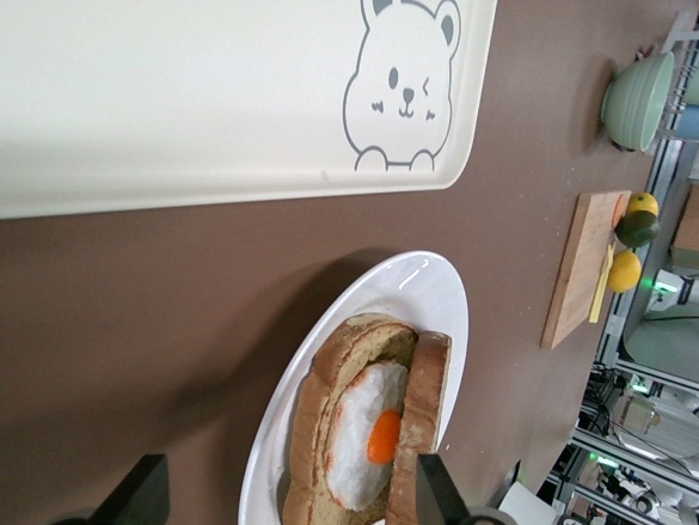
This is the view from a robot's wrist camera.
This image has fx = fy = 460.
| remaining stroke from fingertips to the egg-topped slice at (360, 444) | 9.3 cm. |
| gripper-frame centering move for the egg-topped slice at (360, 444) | 3.2 cm right / 3.1 cm down. |
